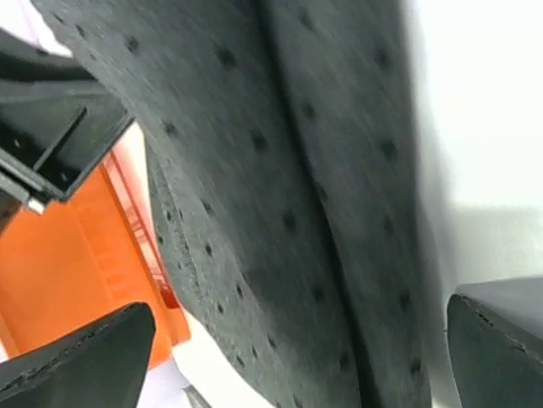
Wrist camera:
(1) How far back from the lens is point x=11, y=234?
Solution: 51.6 cm
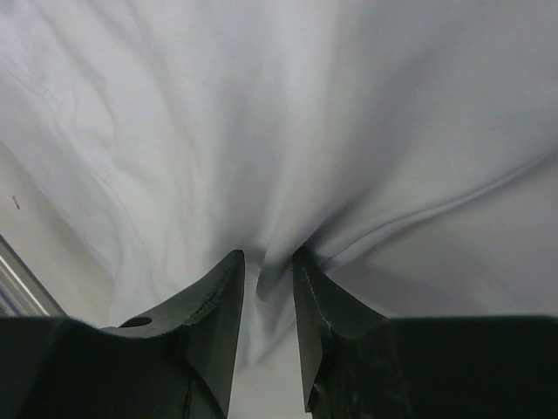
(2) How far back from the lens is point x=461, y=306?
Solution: 11.9 cm
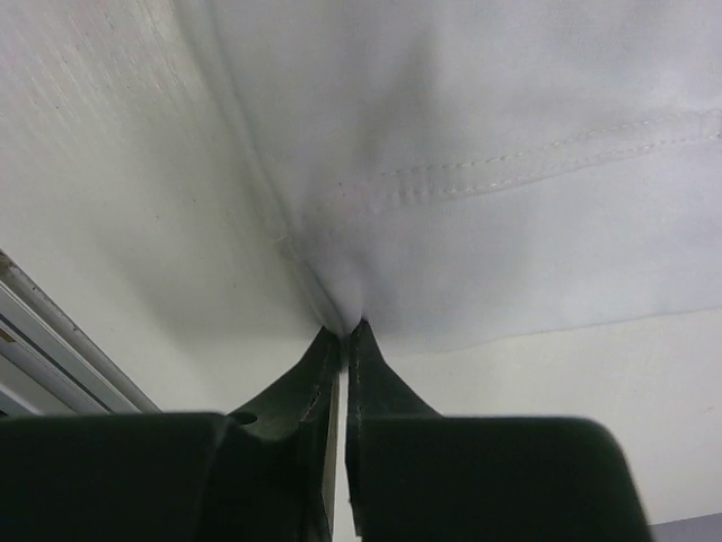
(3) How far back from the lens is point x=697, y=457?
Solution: 26.7 cm
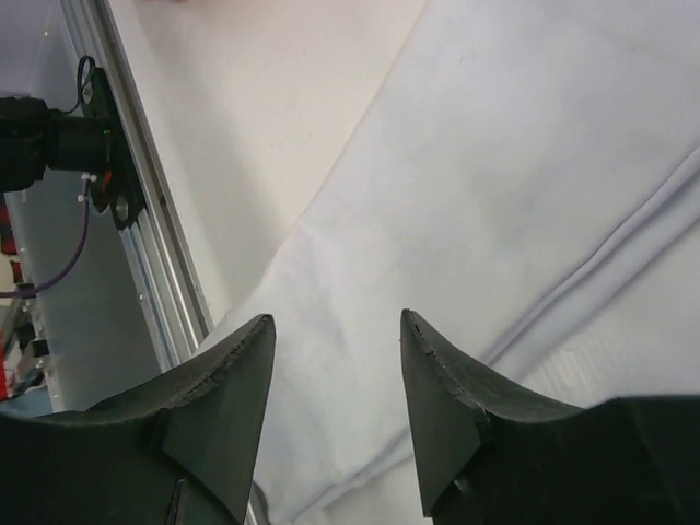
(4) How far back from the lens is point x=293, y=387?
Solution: 33.9 cm
